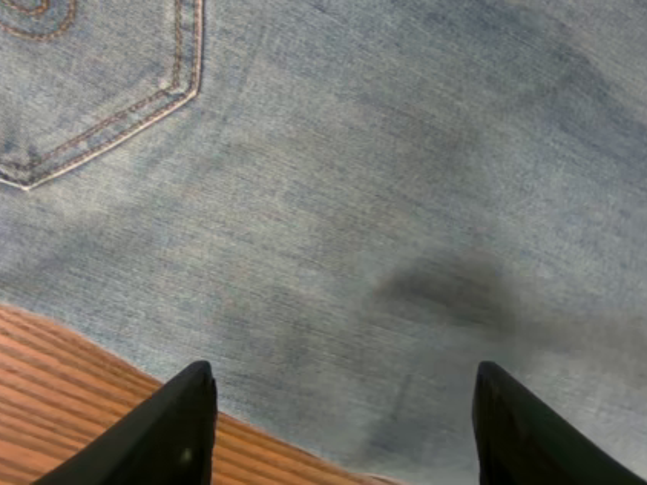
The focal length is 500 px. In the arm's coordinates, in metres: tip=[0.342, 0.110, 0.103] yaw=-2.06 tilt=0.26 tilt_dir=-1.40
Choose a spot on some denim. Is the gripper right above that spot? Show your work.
Denim: pixel (486, 163)
Spot straight below the gripper: (289, 210)
Offset right in the image ≈ 0.086 m
Offset up in the image ≈ 0.017 m
Image right, in the arm's axes = (cos(yaw), sin(yaw)) = (cos(-2.06), sin(-2.06)) = (-0.470, -0.883)
Image up, in the arm's axes = (-sin(yaw), cos(yaw)) = (0.883, -0.470)
Move = offset right × image right + offset up × image up = 0.086 × (-0.470, -0.883) + 0.017 × (0.883, -0.470) = (-0.025, -0.084) m
Goal = tip + move = (0.342, 0.110) + (-0.025, -0.084) = (0.317, 0.026) m
Distance to move = √((-0.025)² + (-0.084)²) = 0.088 m
Lined up (within 0.02 m)? 0.088 ≥ 0.02, so no
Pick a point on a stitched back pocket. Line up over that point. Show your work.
Stitched back pocket: pixel (29, 29)
Spot straight below the gripper: (289, 210)
Offset right in the image ≈ -0.085 m
Offset up in the image ≈ 0.068 m
Image right, in the arm's axes = (cos(yaw), sin(yaw)) = (cos(-2.06), sin(-2.06)) = (-0.470, -0.883)
Image up, in the arm's axes = (-sin(yaw), cos(yaw)) = (0.883, -0.470)
Move = offset right × image right + offset up × image up = -0.085 × (-0.470, -0.883) + 0.068 × (0.883, -0.470) = (0.100, 0.043) m
Goal = tip + move = (0.342, 0.110) + (0.100, 0.043) = (0.442, 0.153) m
Distance to move = √(0.100² + 0.043²) = 0.109 m
Lined up already (within 0.02 m)? 0.109 ≥ 0.02, so no
